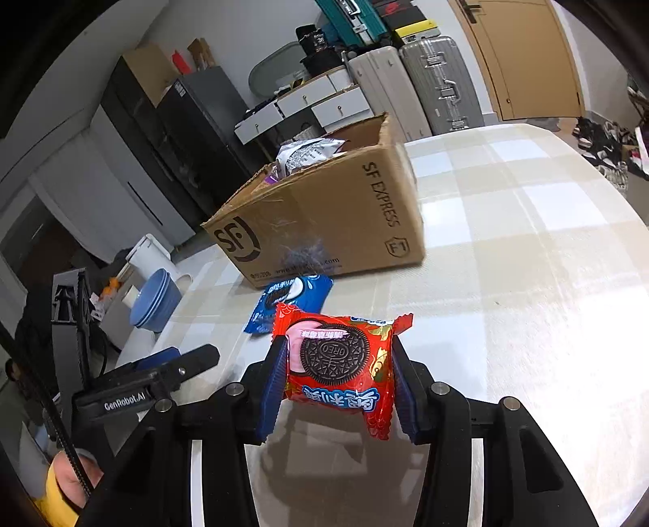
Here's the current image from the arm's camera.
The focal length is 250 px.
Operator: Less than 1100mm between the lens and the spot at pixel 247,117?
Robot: no
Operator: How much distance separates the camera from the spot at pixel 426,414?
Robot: approx. 67mm
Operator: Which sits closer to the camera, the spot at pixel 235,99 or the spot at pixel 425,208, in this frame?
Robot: the spot at pixel 425,208
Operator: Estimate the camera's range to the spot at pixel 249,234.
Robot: approx. 232mm
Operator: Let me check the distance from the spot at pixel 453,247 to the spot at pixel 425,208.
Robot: approx. 78mm
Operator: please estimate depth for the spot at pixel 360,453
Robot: approx. 127mm
